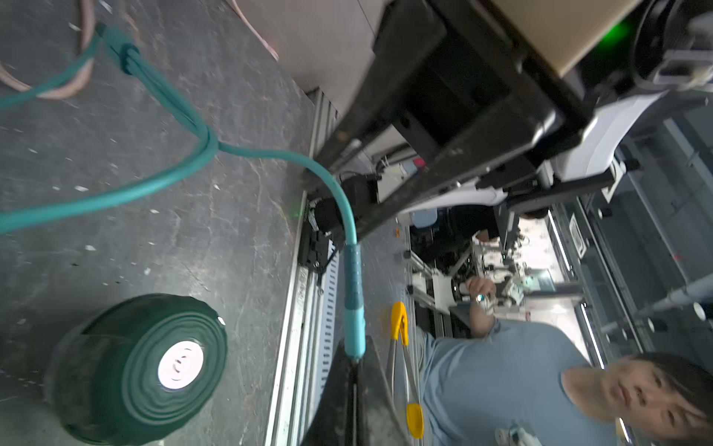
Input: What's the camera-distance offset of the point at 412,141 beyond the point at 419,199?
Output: Approx. 33 mm
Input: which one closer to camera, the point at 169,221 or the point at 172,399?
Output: The point at 172,399
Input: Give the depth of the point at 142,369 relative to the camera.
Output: Approx. 147 mm
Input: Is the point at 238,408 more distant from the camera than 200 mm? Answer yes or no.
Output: Yes
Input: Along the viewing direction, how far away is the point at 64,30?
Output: Approx. 233 mm
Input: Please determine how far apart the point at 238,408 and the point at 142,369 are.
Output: Approx. 201 mm
